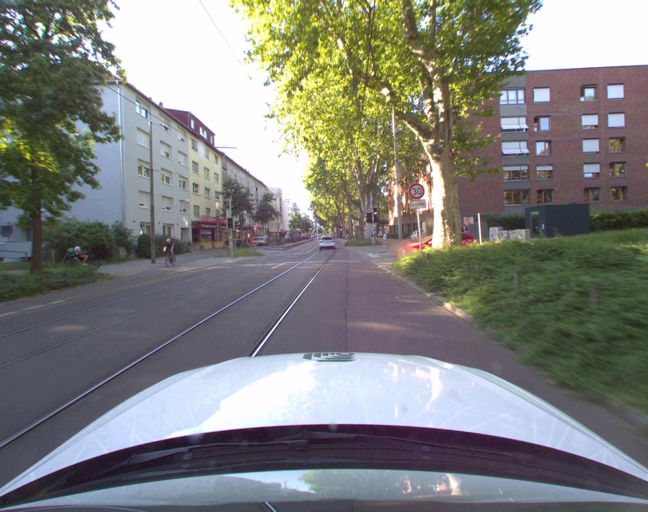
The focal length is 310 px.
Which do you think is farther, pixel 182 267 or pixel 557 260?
pixel 182 267

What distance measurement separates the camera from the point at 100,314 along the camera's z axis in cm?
686

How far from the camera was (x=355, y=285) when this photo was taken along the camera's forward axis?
961 cm

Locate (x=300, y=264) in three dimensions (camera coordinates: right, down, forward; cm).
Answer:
(-127, 42, 1714)

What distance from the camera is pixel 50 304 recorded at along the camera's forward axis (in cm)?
860

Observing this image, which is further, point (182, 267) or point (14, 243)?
point (14, 243)

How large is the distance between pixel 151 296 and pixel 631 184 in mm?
52608

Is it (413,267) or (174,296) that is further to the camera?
(413,267)

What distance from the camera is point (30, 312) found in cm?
767

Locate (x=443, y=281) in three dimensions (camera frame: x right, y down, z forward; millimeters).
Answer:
(3082, 645, 8162)

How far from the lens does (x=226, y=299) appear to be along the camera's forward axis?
7955 millimetres

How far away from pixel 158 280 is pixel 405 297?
10.2m

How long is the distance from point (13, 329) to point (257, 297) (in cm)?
465

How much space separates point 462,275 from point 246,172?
6283 cm

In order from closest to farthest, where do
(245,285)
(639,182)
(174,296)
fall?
(174,296) → (245,285) → (639,182)

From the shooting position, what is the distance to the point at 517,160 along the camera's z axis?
3805 cm

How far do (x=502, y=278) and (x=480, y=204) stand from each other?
36.6 m

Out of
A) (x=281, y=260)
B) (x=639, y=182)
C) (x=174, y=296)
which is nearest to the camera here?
(x=174, y=296)

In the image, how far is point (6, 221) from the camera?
24.9 m

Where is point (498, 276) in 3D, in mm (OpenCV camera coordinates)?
(3516, 402, 6366)

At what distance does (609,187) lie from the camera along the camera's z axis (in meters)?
38.2

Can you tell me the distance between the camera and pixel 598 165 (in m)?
37.9

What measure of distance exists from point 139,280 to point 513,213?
32256mm
